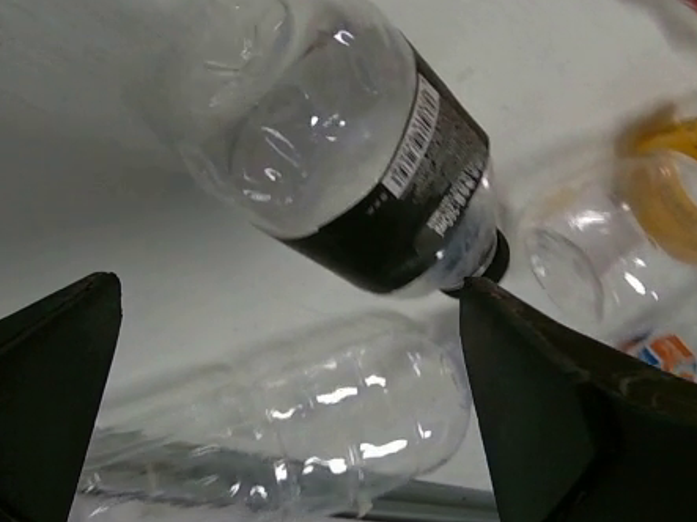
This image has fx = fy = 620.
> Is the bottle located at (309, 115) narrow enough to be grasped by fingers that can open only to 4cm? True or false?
False
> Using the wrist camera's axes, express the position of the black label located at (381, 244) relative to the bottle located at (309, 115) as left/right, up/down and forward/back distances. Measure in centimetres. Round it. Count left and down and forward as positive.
-2, 3, 2
